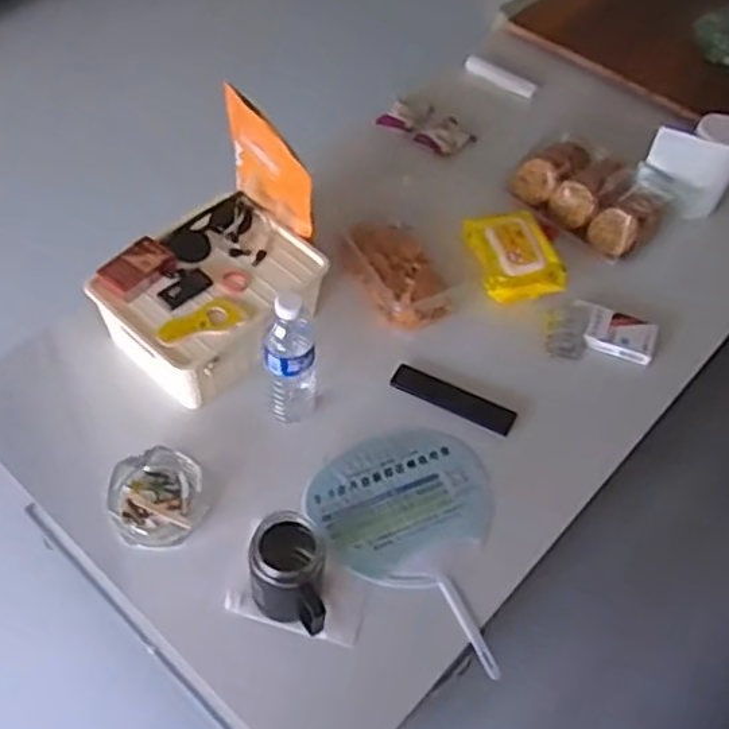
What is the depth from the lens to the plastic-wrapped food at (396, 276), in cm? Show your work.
Edge pixels: (361, 223), (431, 323)
True size parallel to the image plane ≈ 17.3 cm
Size in the image = √((431 − 361)² + (323 − 223)²) = 122 px
Focal length ≈ 760 px
Distance = focal length × true size / size in the image = 760 × 17.3 / 122 = 107.8 cm
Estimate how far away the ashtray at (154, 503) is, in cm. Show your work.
Edge pixels: (155, 446), (155, 548)
True size parallel to the image plane ≈ 11.9 cm
Size in the image = 548 − 446 = 102 px
Distance = focal length × true size / size in the image = 760 × 11.9 / 102 = 88.7 cm
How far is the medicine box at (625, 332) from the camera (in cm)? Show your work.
Edge pixels: (587, 325), (655, 346)
True size parallel to the image plane ≈ 9.8 cm
Size in the image = √((655 − 587)² + (346 − 325)²) = 71 px
Distance = focal length × true size / size in the image = 760 × 9.8 / 71 = 104.9 cm
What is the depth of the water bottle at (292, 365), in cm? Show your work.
Edge pixels: (289, 293), (289, 423)
True size parallel to the image plane ≈ 15.5 cm
Size in the image = 423 − 293 = 130 px
Distance = focal length × true size / size in the image = 760 × 15.5 / 130 = 90.6 cm
